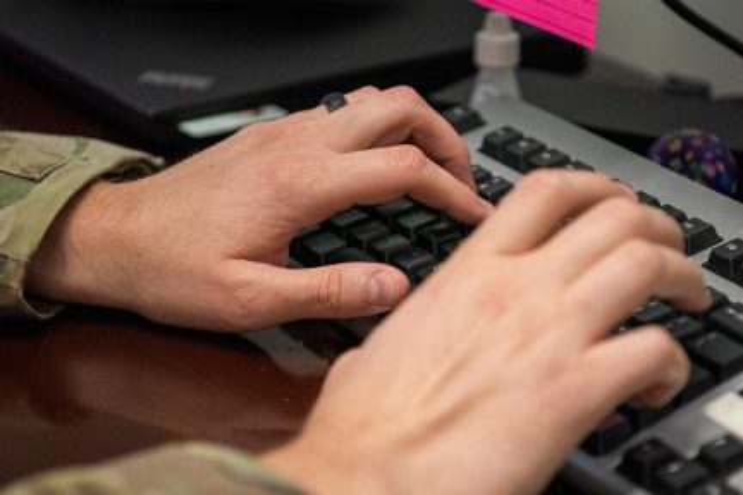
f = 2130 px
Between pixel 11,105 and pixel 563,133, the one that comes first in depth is pixel 563,133.
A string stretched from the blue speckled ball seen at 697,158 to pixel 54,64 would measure 0.354 meters.
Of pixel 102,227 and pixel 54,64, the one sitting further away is pixel 54,64.
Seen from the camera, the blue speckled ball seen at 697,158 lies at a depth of 0.987 meters.
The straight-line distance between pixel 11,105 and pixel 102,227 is 0.238 meters.
